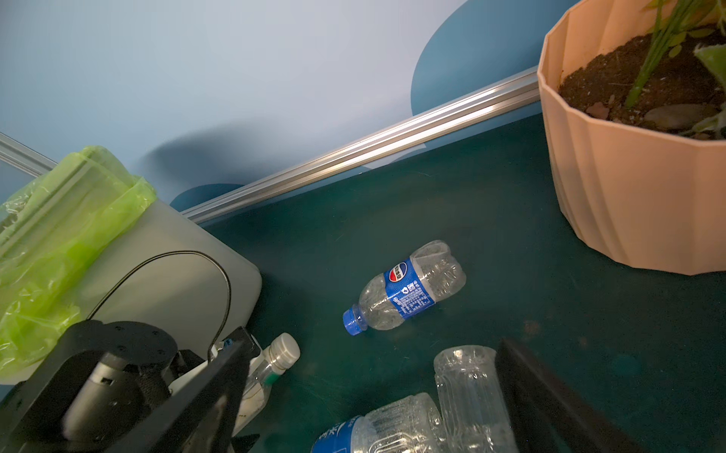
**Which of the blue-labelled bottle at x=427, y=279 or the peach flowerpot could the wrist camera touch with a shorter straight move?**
The peach flowerpot

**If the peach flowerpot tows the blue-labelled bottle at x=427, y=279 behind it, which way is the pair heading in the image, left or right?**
Right

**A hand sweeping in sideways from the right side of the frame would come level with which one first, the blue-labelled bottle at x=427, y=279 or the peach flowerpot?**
The peach flowerpot

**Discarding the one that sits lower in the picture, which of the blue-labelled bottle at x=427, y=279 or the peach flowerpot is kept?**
The peach flowerpot

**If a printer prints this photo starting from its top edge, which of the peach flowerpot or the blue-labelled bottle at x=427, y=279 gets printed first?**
The peach flowerpot

